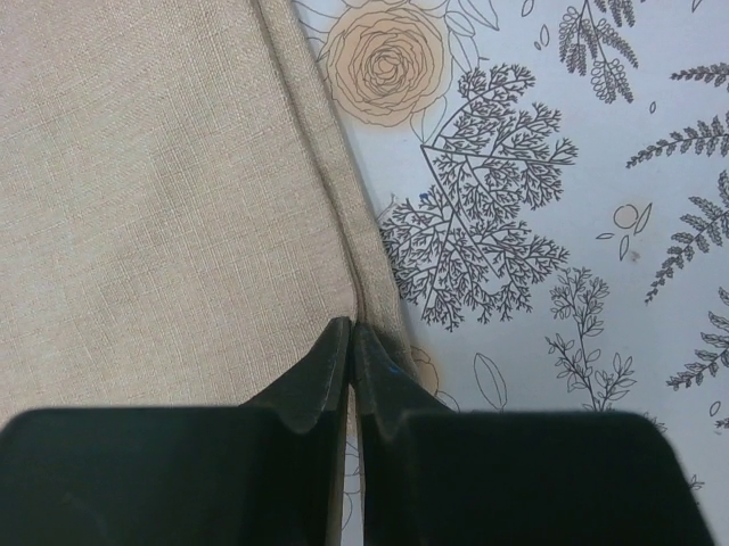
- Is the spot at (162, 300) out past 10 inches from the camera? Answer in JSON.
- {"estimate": false}
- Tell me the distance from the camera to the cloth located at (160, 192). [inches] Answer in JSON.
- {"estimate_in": 6.0}
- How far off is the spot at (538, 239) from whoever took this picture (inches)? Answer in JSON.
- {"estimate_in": 5.6}
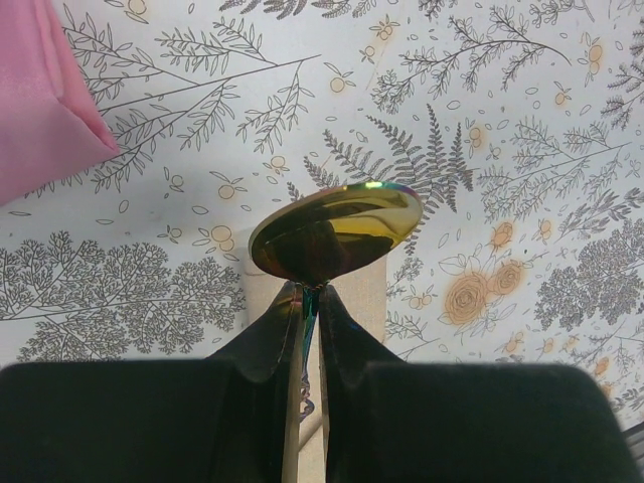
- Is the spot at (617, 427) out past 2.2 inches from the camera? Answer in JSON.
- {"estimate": false}
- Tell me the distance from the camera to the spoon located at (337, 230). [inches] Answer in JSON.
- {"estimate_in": 3.9}
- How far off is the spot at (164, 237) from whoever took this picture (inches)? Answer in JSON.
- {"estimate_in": 8.5}
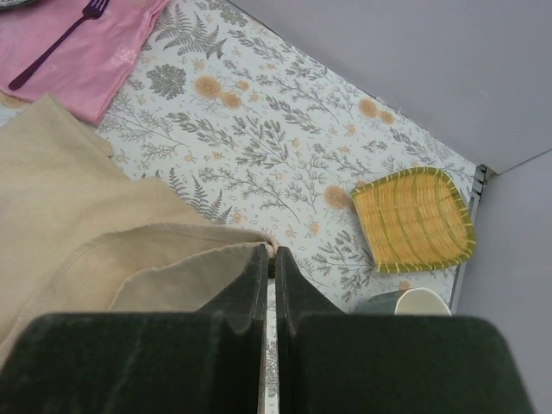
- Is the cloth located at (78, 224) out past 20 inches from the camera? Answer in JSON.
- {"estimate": false}
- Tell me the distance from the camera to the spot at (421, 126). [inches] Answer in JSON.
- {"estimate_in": 25.9}
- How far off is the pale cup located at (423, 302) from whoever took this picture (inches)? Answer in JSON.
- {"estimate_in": 16.1}
